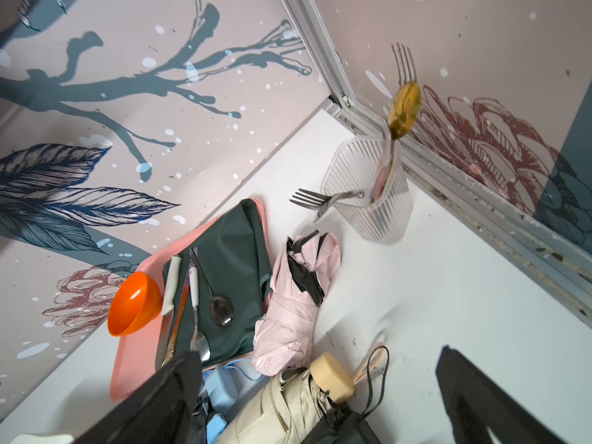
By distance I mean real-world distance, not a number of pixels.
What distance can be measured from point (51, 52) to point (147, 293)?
0.376 m

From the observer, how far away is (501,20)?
175 millimetres

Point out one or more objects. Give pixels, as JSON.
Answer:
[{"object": "cutlery cup", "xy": [367, 195]}]

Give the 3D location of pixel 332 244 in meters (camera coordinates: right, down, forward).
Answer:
(0.053, 0.029, 0.345)

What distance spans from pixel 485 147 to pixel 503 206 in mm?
88

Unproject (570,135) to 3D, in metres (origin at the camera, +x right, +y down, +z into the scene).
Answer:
(0.226, -0.067, 0.185)

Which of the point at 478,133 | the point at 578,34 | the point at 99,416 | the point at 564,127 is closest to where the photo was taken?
the point at 578,34

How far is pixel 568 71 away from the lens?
0.518 feet

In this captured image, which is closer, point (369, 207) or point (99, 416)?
point (369, 207)

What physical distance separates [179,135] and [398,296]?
493mm

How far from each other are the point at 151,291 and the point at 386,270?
17.21 inches

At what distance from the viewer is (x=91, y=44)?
0.400m

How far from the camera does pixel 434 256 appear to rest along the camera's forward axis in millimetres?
296

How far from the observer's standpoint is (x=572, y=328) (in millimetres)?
207

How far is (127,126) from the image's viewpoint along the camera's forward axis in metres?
0.483

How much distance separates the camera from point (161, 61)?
44.4 cm

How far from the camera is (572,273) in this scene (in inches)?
9.58

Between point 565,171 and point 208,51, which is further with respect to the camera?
point 208,51
